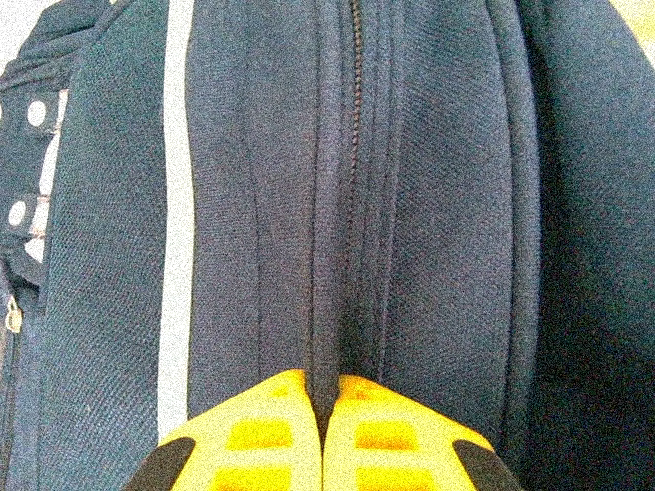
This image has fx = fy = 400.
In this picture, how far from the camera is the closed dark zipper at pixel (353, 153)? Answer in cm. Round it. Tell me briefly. 8cm or so.
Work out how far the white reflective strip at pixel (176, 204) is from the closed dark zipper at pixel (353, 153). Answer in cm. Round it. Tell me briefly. I get 6cm.
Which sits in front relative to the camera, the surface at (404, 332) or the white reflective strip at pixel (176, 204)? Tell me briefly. The surface at (404, 332) is nearer the lens.
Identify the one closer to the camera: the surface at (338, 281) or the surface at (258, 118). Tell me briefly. the surface at (338, 281)
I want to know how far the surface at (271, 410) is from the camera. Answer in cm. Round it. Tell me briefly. About 7cm from the camera.
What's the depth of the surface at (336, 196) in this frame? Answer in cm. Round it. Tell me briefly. About 8cm from the camera.
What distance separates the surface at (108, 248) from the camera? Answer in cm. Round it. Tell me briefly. It's roughly 13cm from the lens.
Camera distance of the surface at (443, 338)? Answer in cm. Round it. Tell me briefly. The surface at (443, 338) sits about 9cm away.
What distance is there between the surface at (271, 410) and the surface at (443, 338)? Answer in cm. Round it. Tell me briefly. Around 4cm.
